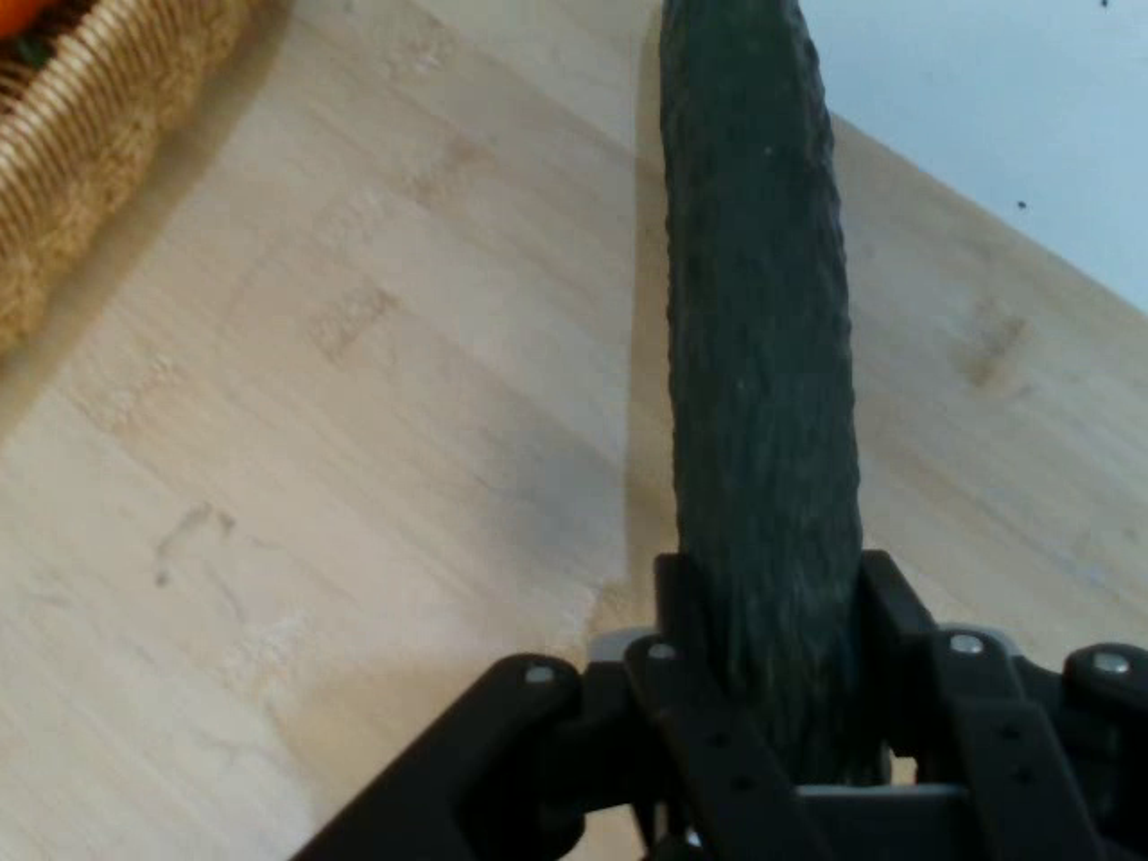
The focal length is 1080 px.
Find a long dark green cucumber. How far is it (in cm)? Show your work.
Pixel: (763, 359)
Endpoints: (671, 394), (852, 384)
Size in pixels = √((852 − 671)² + (394 − 384)²) = 181 px
Real size ≈ 2.9 cm
Distance from the camera = focal length × real size ÷ size in pixels = 1080 × 2.9 ÷ 181 = 17.3 cm
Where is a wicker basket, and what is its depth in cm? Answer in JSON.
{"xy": [92, 126], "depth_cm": 23.0}
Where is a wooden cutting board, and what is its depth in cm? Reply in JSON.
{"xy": [325, 467], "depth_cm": 25.2}
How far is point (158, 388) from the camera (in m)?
0.260
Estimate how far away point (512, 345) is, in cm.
26.1
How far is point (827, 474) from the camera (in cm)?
16.4
